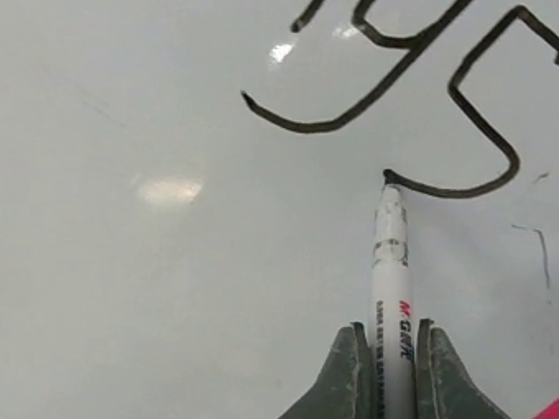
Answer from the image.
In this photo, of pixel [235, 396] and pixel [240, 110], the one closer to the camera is pixel [240, 110].
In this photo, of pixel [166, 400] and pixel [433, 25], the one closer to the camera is pixel [433, 25].
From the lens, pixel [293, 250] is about 198 mm away.
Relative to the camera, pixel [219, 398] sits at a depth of 235 mm.
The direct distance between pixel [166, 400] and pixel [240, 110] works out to 110 mm.
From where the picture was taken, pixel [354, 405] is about 94 mm away.
